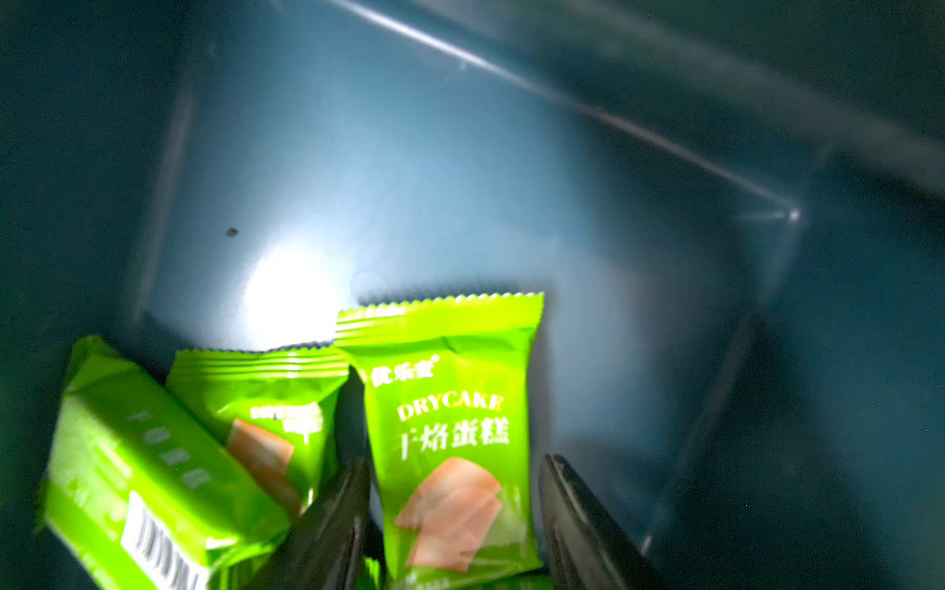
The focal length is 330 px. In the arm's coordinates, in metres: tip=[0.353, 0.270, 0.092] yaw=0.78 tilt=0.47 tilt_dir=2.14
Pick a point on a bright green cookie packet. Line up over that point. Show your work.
Bright green cookie packet: at (264, 398)
Where the gripper would land: (460, 469)
Gap right in the image: about -0.057 m
Gap up in the image: about 0.022 m
Image right, in the arm's axes = (cos(yaw), sin(yaw)) = (cos(0.78), sin(0.78)) = (0.711, 0.703)
Image up, in the arm's axes = (-sin(yaw), cos(yaw)) = (-0.703, 0.711)
Move = gap right * image right + gap up * image up = -0.057 * (0.711, 0.703) + 0.022 * (-0.703, 0.711) = (-0.056, -0.024) m
New position = tip + move = (0.353, 0.270) + (-0.056, -0.024) = (0.297, 0.246) m
Distance to move = sqrt((-0.056)^2 + (-0.024)^2) = 0.061 m
Lined up already (within 0.02 m)? 0.061 >= 0.02, so no
